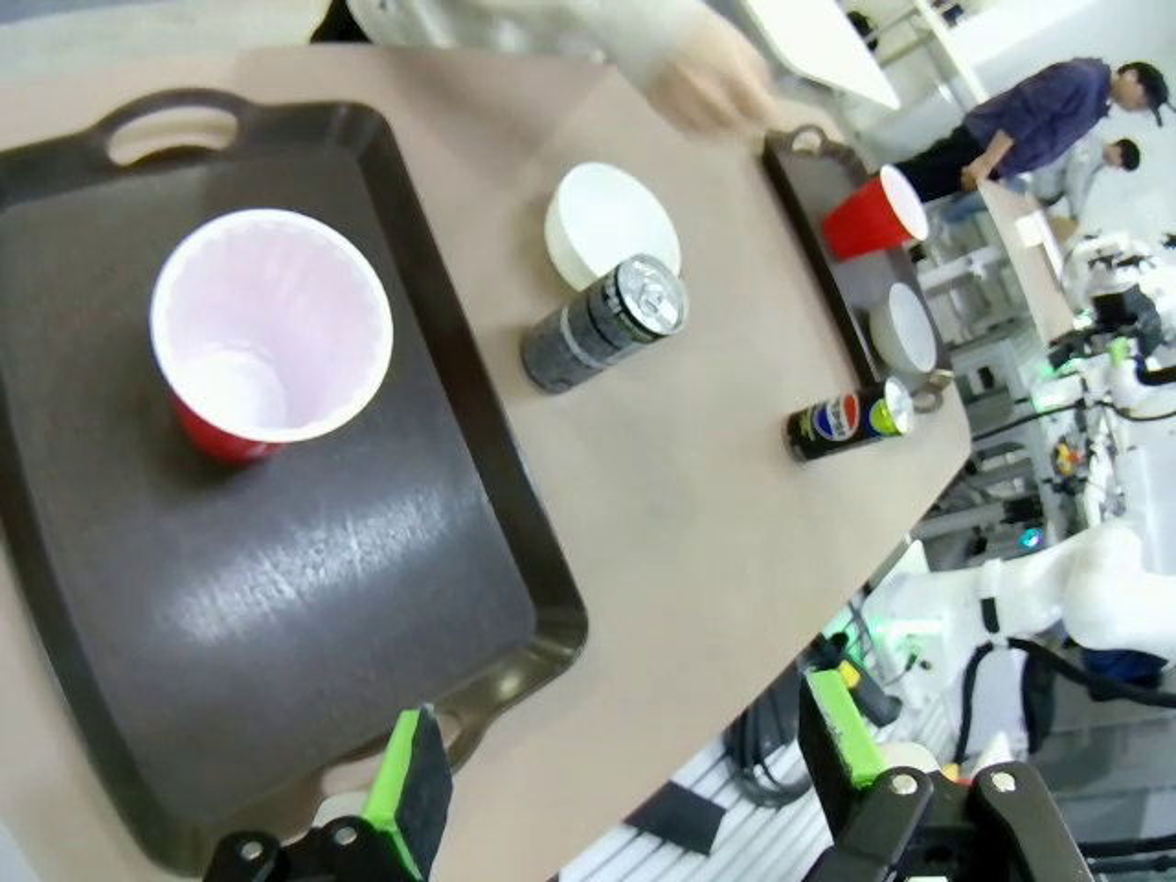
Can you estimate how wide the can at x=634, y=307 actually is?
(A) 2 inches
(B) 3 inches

(A)

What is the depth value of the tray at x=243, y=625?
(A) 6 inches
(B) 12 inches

(B)

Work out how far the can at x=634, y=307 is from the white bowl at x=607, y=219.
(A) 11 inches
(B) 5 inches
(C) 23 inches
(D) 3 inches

(B)

